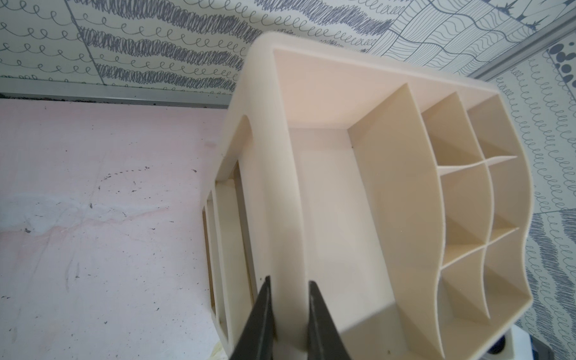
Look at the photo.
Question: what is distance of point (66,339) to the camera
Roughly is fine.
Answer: 23 cm.

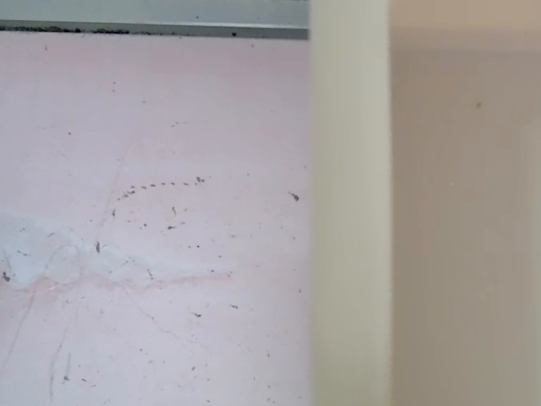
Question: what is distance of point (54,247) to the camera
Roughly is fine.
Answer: 36 cm.

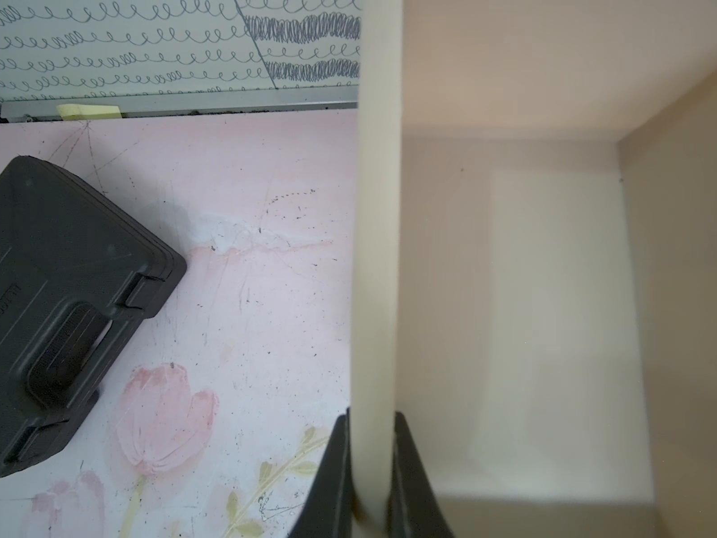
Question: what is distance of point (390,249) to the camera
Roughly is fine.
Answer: 7 cm.

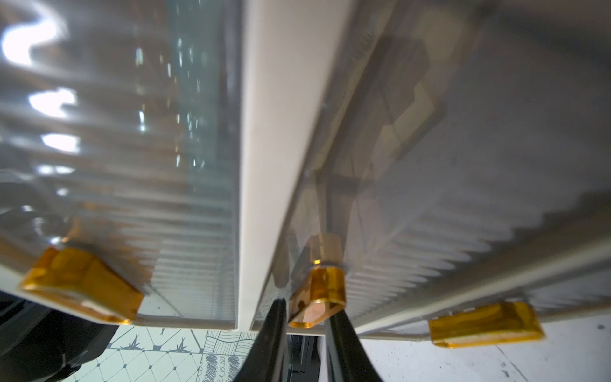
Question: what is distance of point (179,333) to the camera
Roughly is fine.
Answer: 56 cm.

